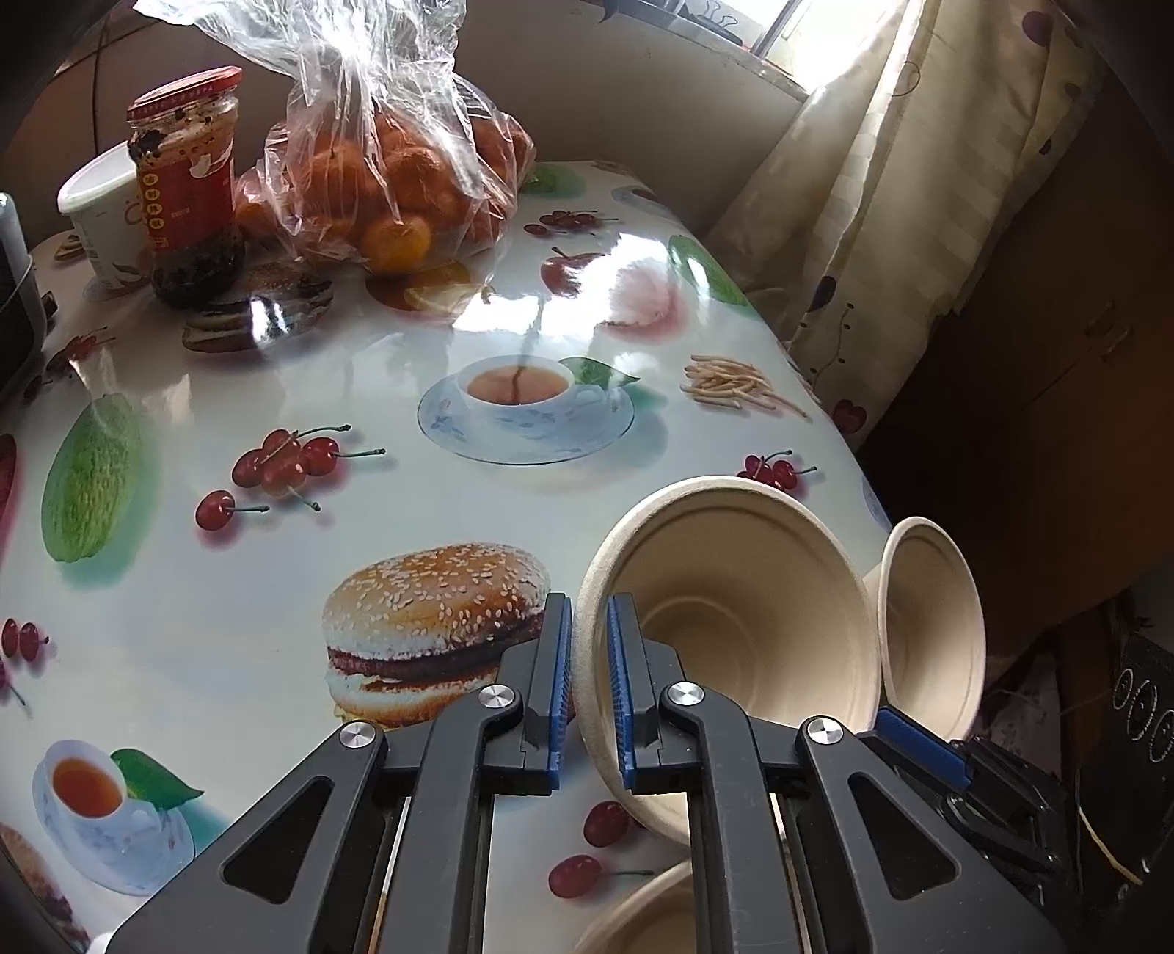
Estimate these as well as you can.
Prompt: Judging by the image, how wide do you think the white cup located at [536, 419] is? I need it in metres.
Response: about 0.07 m

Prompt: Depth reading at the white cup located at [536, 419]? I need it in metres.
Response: about 0.21 m

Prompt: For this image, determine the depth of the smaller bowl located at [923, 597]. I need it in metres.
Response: about 0.21 m

